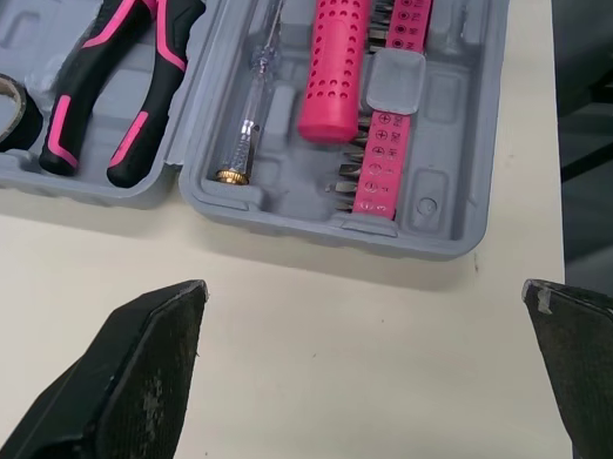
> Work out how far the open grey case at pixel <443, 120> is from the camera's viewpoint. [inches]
Somewhere near 8 in.
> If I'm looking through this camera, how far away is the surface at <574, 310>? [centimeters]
Close to 8 cm.
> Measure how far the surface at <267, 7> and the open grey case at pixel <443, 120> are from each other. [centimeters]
Around 9 cm.
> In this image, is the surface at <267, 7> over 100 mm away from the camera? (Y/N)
Y.
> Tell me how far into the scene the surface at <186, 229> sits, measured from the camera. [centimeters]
Somewhere near 19 cm.
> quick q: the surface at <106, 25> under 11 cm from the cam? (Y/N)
N.
